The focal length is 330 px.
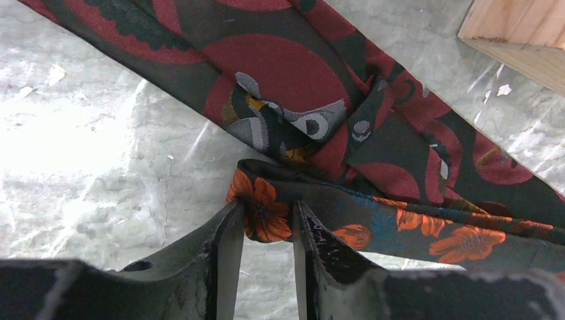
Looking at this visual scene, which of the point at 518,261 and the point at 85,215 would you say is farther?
the point at 518,261

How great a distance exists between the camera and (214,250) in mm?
86

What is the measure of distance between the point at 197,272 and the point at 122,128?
0.085m

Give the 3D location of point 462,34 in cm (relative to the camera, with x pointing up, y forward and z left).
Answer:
(5.7, 14.8, -8.2)

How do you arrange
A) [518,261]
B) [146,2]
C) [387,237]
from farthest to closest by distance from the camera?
1. [518,261]
2. [387,237]
3. [146,2]

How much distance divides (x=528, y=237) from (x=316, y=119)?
16.5 cm

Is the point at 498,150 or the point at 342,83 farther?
the point at 498,150

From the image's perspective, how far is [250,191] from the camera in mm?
139

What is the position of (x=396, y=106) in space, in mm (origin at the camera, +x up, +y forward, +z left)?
(24, 148, -52)

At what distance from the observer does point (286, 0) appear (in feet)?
0.357

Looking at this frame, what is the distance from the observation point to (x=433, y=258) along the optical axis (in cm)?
18.5

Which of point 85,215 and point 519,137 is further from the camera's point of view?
point 519,137

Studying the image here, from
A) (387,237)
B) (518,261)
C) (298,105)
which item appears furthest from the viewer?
(518,261)

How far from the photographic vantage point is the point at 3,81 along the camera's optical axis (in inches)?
4.48

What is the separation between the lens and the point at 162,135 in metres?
0.135

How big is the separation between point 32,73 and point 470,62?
0.187m

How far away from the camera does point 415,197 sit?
16.8 cm

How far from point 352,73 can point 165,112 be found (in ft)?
0.252

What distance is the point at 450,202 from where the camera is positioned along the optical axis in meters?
0.183

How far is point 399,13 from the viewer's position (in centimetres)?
14.1

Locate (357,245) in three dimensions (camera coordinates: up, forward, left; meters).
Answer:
(-0.044, 0.166, -0.039)

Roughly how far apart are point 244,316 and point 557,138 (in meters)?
0.214

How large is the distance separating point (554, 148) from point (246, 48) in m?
0.200
